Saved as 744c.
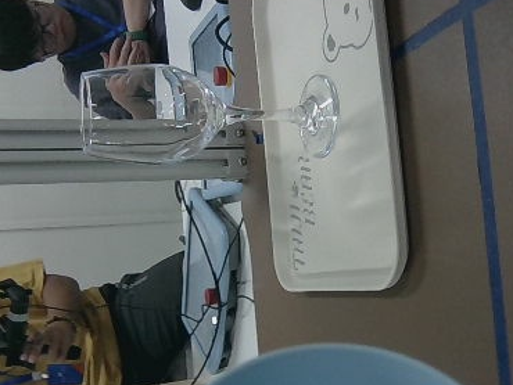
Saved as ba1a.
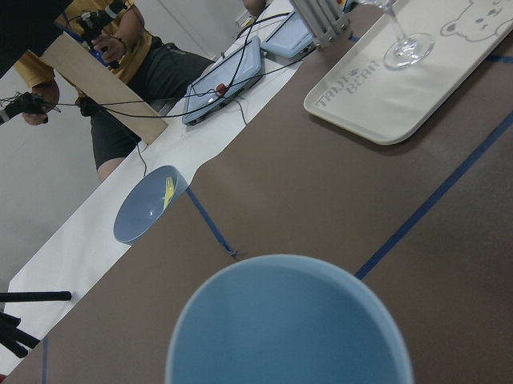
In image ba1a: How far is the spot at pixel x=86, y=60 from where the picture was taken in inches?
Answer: 41.9 inches
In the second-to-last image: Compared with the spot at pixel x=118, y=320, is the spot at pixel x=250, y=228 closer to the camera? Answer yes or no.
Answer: yes
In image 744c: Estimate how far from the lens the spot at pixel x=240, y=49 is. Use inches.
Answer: 28.9 inches
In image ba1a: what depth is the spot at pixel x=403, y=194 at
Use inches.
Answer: 15.9 inches
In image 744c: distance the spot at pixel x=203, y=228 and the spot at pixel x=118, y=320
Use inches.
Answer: 22.4 inches
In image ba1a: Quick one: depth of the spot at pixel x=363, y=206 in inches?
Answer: 16.8 inches
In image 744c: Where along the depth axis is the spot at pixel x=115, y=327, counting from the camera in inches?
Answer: 63.6 inches
